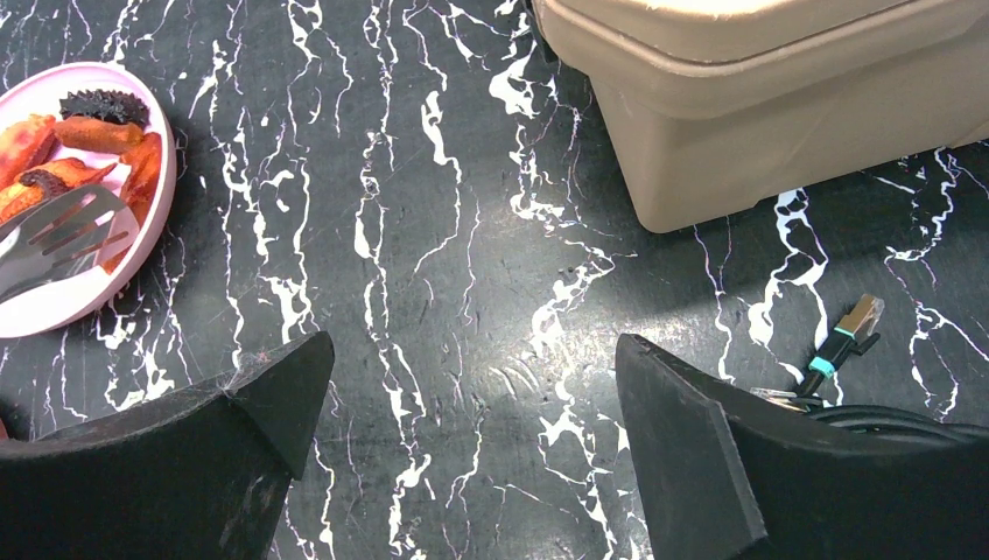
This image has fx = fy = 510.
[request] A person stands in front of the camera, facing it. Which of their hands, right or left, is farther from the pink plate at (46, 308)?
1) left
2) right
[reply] 1
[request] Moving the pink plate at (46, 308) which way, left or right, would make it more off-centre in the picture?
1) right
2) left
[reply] 2
